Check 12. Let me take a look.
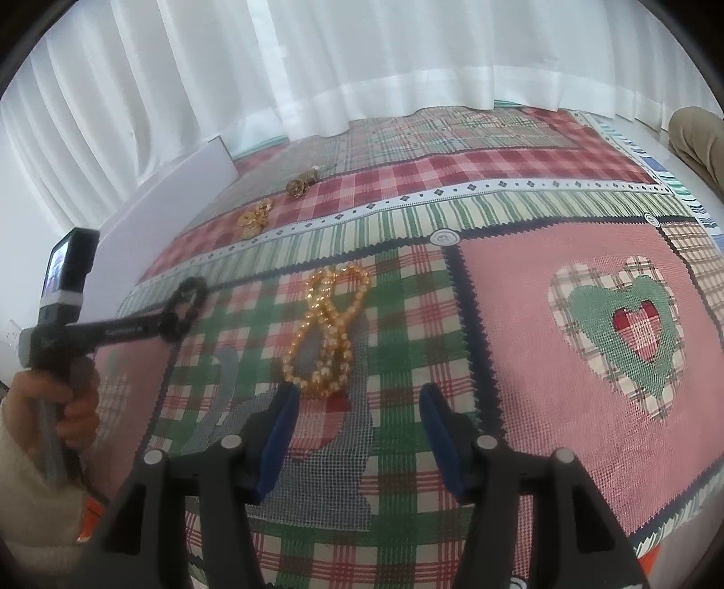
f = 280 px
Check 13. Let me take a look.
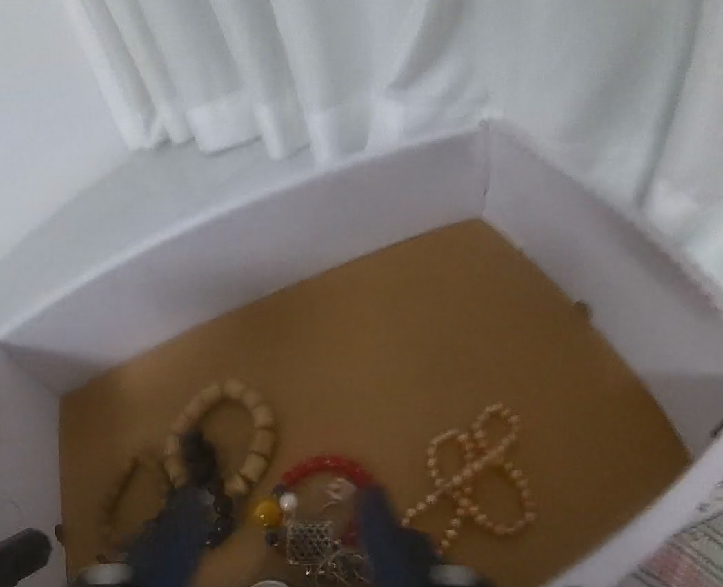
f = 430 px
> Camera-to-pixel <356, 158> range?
32.3 cm.
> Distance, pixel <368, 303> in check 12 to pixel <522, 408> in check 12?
11.8 cm.
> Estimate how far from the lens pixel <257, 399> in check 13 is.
27.6 cm.
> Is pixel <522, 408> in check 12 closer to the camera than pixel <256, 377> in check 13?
Yes.
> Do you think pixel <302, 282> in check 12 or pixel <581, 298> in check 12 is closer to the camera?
Pixel <581, 298> in check 12.
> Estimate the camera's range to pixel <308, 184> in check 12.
32.6 cm.
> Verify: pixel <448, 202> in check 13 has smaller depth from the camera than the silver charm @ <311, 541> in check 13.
No.
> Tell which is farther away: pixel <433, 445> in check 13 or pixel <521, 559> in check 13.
Pixel <433, 445> in check 13.
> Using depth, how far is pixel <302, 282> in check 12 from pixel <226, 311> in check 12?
7.7 cm.
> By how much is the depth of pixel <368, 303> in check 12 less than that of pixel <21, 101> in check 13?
35.2 cm.
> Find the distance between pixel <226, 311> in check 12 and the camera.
22.8 cm.
